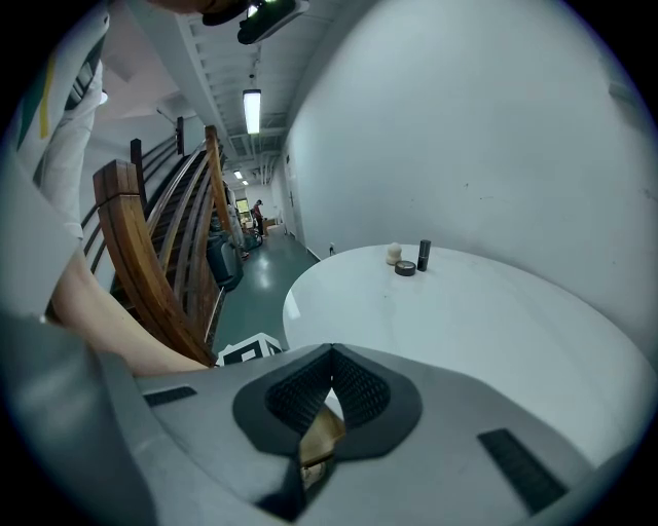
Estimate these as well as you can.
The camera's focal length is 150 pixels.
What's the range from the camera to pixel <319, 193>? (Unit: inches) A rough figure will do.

66 inches

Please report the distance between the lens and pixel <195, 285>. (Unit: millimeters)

1116 millimeters

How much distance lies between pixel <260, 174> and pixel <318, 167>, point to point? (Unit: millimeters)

3249 millimeters

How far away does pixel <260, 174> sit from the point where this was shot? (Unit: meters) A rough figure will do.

3.76 meters

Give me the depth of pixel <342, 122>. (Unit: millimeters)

912 millimeters

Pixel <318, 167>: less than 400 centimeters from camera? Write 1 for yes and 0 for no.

1

